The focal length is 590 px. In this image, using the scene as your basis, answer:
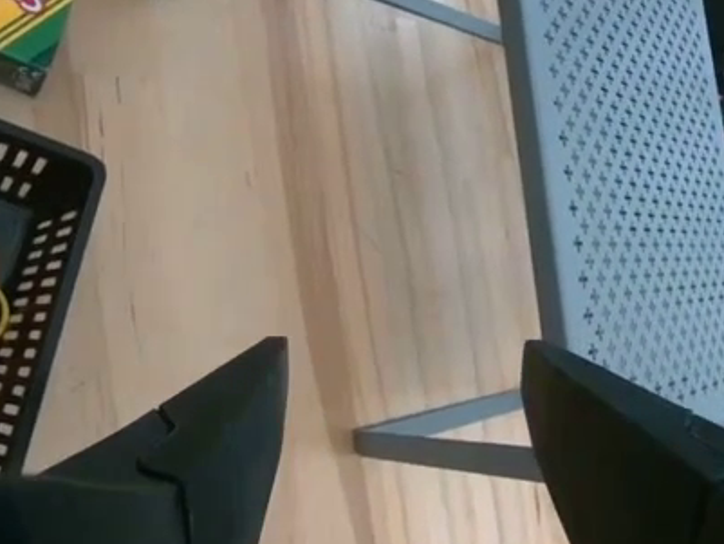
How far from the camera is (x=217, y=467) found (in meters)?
0.067

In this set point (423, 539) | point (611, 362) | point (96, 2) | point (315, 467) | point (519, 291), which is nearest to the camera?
point (611, 362)

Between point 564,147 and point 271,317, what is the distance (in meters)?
0.183

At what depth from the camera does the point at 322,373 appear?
355mm

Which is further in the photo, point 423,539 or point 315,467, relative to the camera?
point 423,539

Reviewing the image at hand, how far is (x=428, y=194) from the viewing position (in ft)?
1.433

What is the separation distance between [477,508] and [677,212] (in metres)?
0.248

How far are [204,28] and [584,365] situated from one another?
31.4cm

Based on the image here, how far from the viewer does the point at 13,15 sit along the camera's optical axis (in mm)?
245

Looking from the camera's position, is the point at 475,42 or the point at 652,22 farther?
the point at 475,42

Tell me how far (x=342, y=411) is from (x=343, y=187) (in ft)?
0.473

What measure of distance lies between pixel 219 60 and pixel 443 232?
0.202 metres

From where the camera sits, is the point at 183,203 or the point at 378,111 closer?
the point at 183,203

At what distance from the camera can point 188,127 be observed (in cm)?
32.0

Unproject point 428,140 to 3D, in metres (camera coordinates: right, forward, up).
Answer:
(0.051, 0.444, 0.101)

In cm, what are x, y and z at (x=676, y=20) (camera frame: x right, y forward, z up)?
(20.6, 37.4, 16.4)

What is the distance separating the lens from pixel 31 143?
22.2 cm

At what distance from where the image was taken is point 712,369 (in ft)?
1.108

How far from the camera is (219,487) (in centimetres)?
6.7

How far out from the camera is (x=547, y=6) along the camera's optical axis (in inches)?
10.80

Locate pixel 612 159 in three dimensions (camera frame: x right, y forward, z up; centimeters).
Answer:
(12.8, 29.5, 5.7)

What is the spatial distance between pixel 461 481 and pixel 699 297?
0.203 metres

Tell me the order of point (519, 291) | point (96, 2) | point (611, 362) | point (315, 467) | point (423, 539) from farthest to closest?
1. point (519, 291)
2. point (423, 539)
3. point (315, 467)
4. point (96, 2)
5. point (611, 362)
